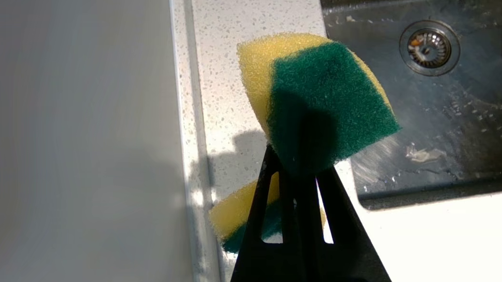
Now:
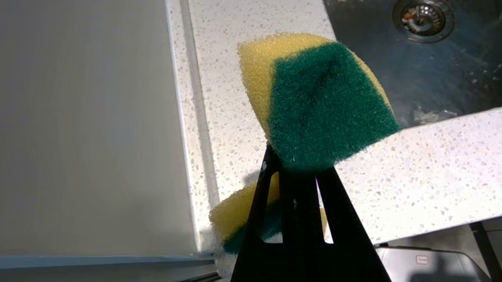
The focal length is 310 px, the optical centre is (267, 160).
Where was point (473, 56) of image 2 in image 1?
[472, 95]
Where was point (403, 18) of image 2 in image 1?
[410, 45]
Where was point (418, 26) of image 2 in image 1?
[423, 55]
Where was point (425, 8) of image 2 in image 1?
[433, 37]
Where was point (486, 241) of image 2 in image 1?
hidden
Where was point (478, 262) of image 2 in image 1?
hidden
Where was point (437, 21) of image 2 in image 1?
[443, 52]
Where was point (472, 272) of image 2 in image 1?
hidden
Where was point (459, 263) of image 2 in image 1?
hidden
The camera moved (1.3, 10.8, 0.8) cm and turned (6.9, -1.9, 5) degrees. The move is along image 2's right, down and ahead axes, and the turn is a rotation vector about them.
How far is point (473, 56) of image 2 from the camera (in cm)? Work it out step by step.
Same point in image 1: (472, 95)
Lens distortion: small
With the camera's turn undone = (472, 95) rotated by (-6.9, 1.9, -5) degrees = (478, 114)
Parallax in y = 114 - 56 = 58 px
Pixels from centre = 114 - 160 = -46 px
Depth = (focal length * move down - pixels from centre * move ahead) / parallax = (310 * 10.8 - (-46) * 0.8) / 58 = (3348 - (-36.8)) / 58 = 3384.8 / 58 = 58.4 cm
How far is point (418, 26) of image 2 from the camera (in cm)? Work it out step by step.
Same point in image 1: (423, 55)
Lens distortion: small
With the camera's turn undone = (423, 55) rotated by (-6.9, 1.9, -5) degrees = (422, 81)
Parallax in y = 81 - 26 = 55 px
Pixels from centre = 81 - 160 = -79 px
Depth = (focal length * move down - pixels from centre * move ahead) / parallax = (310 * 10.8 - (-79) * 0.8) / 55 = (3348 - (-63.2)) / 55 = 3411.2 / 55 = 62.0 cm
